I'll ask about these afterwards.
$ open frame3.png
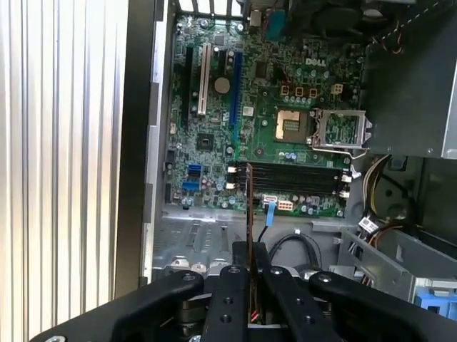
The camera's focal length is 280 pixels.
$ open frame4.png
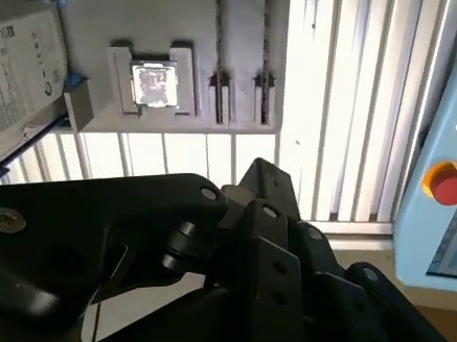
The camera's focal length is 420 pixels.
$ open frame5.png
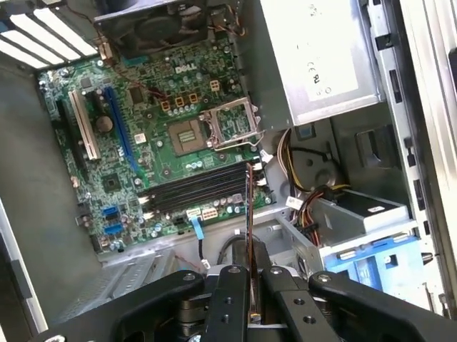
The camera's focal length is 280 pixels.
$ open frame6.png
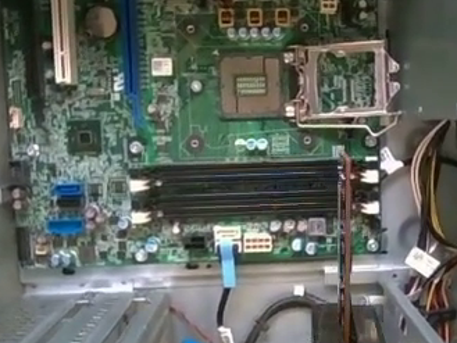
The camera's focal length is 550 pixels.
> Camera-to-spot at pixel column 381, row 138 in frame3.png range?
~328 mm
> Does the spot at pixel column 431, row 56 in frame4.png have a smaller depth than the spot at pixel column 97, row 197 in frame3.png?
Yes
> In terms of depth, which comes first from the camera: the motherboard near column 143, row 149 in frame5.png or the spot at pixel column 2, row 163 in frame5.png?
The spot at pixel column 2, row 163 in frame5.png
